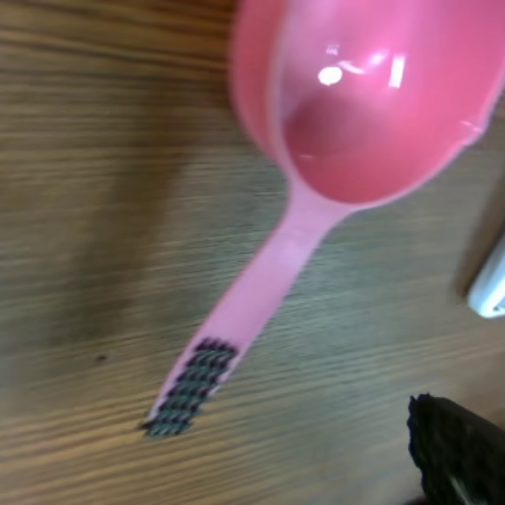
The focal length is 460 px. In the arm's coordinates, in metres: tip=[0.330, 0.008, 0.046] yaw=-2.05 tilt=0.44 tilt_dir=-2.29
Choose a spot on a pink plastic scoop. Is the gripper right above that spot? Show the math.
Pink plastic scoop: at (369, 77)
Going straight down, the gripper lands at: (126, 268)
Gap right in the image: about 0.079 m
Gap up in the image: about 0.051 m
Image right, in the arm's axes = (cos(yaw), sin(yaw)) = (cos(-2.05), sin(-2.05)) = (-0.461, -0.887)
Image up, in the arm's axes = (-sin(yaw), cos(yaw)) = (0.887, -0.461)
Move = gap right * image right + gap up * image up = 0.079 * (-0.461, -0.887) + 0.051 * (0.887, -0.461) = (0.009, -0.094) m
New position = tip + move = (0.330, 0.008) + (0.009, -0.094) = (0.339, -0.086) m
Length of the move = sqrt(0.009^2 + (-0.094)^2) = 0.094 m
Lined up (within 0.02 m)? 0.094 >= 0.02, so no
